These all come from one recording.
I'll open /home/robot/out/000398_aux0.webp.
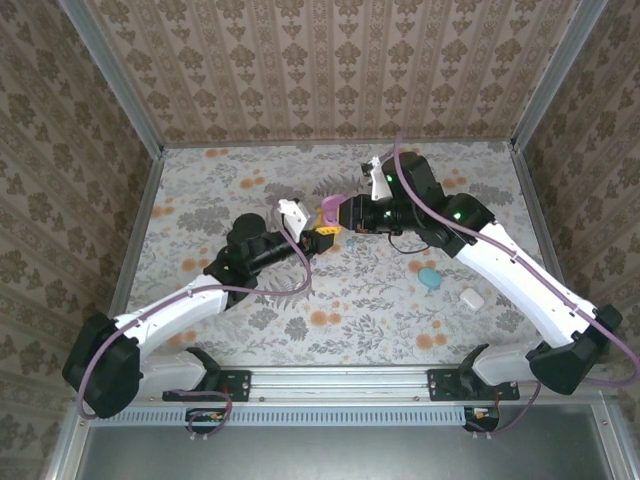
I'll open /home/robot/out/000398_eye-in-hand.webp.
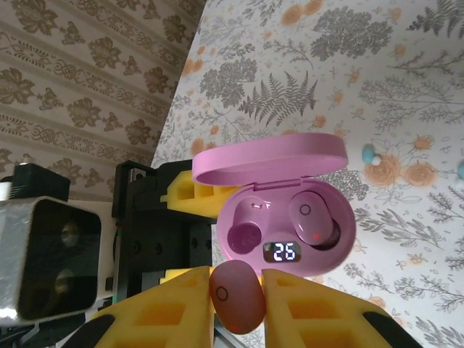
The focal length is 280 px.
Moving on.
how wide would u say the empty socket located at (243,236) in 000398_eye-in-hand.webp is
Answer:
1.5 centimeters
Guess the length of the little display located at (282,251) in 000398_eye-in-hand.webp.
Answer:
1.5 centimeters
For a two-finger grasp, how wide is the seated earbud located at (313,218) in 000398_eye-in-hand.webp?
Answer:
1.4 centimeters
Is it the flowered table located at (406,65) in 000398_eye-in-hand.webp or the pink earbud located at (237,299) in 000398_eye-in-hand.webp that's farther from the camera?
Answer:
the flowered table
